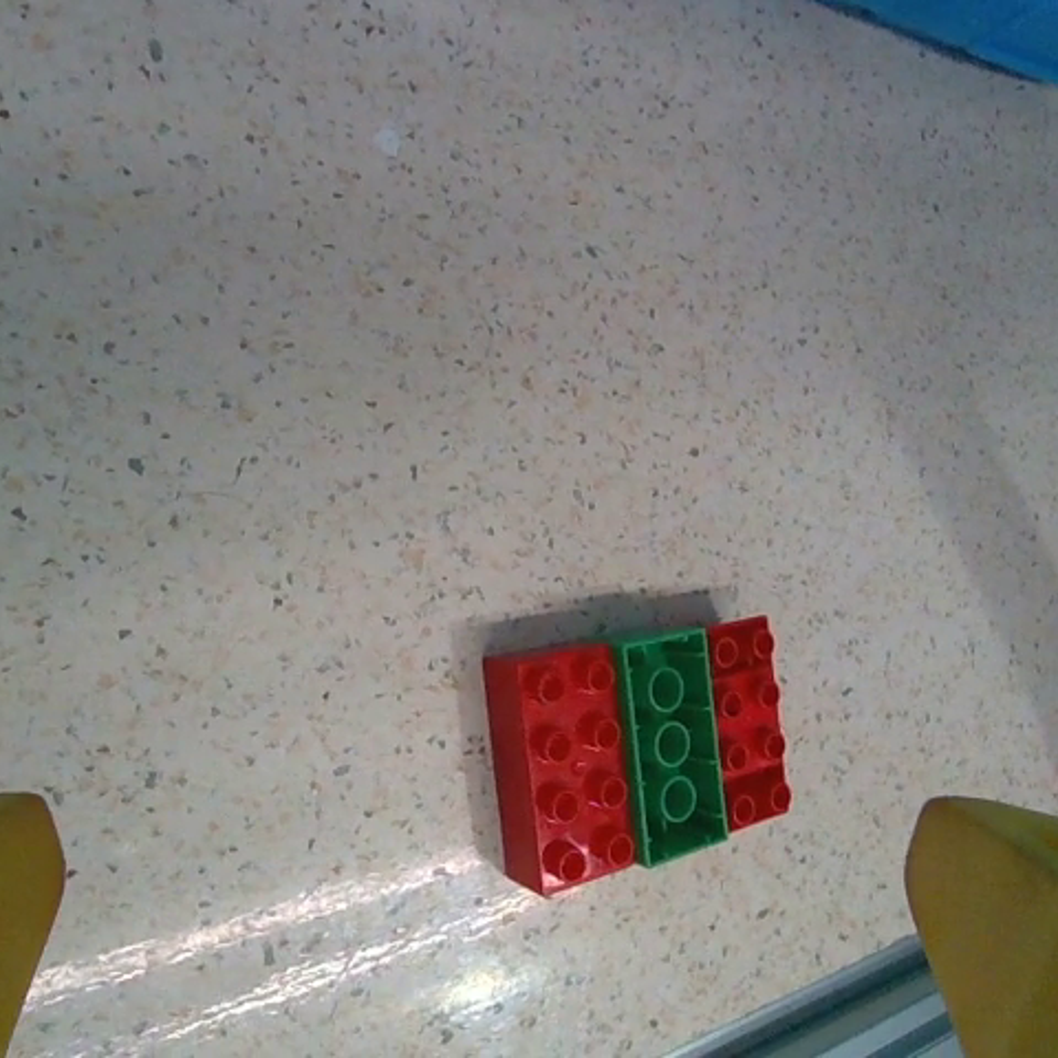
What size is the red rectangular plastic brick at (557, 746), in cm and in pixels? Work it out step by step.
Actual span ≈ 6.2 cm
Opposite edges: (547, 651), (572, 883)
Apparent span = √((572 − 547)² + (883 − 651)²) = 233 px
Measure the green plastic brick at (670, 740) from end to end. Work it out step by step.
Actual span ≈ 6.3 cm
Opposite edges: (658, 635), (684, 854)
Apparent span = √((684 − 658)² + (854 − 635)²) = 221 px
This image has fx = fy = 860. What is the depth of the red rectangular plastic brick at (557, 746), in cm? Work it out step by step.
Depth = focal length × actual span ÷ apparent span = 860 × 6.2 ÷ 233 = 22.9 cm
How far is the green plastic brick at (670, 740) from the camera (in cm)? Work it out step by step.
Depth = focal length × actual span ÷ apparent span = 860 × 6.3 ÷ 221 = 24.5 cm
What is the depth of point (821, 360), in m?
0.321
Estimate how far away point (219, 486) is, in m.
0.214
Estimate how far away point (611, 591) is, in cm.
26.8
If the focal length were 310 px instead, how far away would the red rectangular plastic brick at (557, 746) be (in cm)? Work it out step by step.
Depth = focal length × actual span ÷ apparent span = 310 × 6.2 ÷ 233 = 8.2 cm
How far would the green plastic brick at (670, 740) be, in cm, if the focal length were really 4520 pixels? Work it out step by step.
Depth = focal length × actual span ÷ apparent span = 4520 × 6.3 ÷ 221 = 128.9 cm
